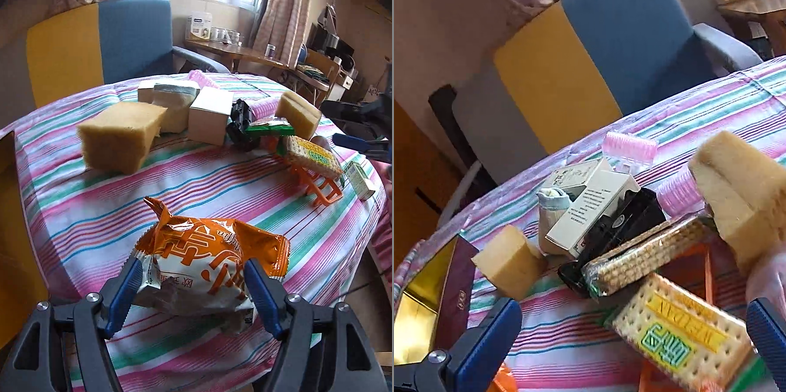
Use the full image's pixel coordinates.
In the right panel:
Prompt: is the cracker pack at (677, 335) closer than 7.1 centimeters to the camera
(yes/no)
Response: No

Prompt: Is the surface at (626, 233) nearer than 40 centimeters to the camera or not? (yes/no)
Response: Yes

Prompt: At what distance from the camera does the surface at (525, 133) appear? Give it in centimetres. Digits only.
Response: 112.7

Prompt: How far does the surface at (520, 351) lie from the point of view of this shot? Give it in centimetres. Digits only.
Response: 24.1

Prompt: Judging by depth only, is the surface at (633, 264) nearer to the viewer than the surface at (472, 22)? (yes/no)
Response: Yes

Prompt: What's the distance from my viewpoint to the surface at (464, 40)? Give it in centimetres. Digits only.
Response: 114.0

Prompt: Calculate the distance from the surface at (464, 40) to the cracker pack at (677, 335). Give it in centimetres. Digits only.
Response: 154.3

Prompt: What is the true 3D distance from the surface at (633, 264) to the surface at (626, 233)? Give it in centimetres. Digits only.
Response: 5.9

